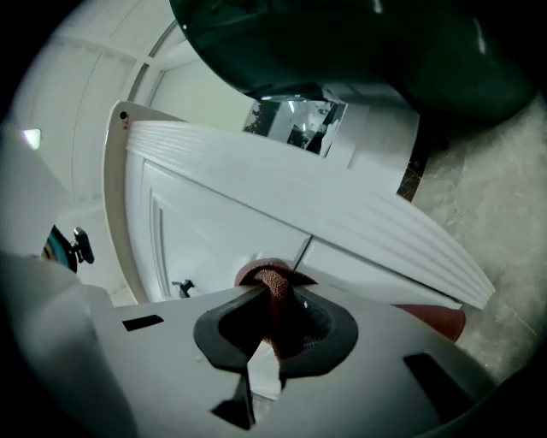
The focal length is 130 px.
<question>Please tell me the depth of the spot at 218,154 as seen from the camera.
[1] 85 mm
[2] 56 mm
[3] 37 mm</question>
<answer>1</answer>
<question>Please tell me the depth of the spot at 240,259 as seen from the camera.
[1] 56 mm
[2] 29 mm
[3] 201 mm
[4] 106 mm</question>
<answer>4</answer>
<question>Please tell me the depth of the white drawer panel at pixel 282,215 as seen from the camera.
[1] 84 mm
[2] 144 mm
[3] 248 mm
[4] 426 mm</question>
<answer>1</answer>
<question>Please tell me the depth of the cloth at pixel 274,291 as seen from the camera.
[1] 94 mm
[2] 142 mm
[3] 215 mm</question>
<answer>1</answer>
<question>Please tell me the depth of the spot at 177,263 as seen from the camera.
[1] 143 mm
[2] 267 mm</question>
<answer>1</answer>
<question>Please tell me the depth of the spot at 321,160 as seen from the camera.
[1] 69 mm
[2] 118 mm</question>
<answer>1</answer>
<question>Next, the distance between the white drawer panel at pixel 282,215 and the cloth at pixel 274,291.
[1] 61 mm
[2] 39 mm</question>
<answer>1</answer>
